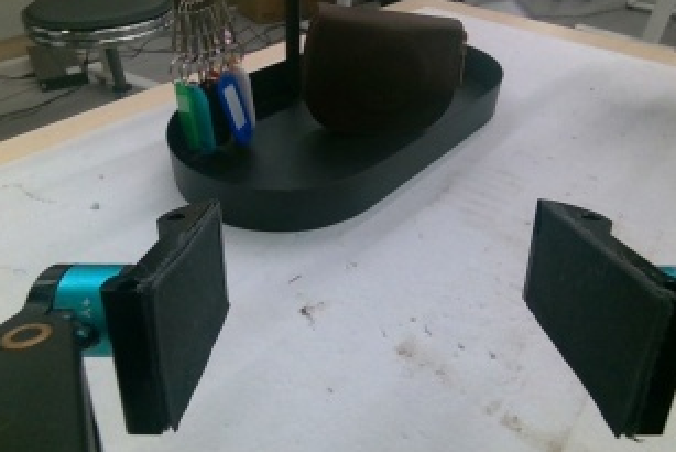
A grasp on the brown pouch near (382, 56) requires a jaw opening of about 10.8 cm.
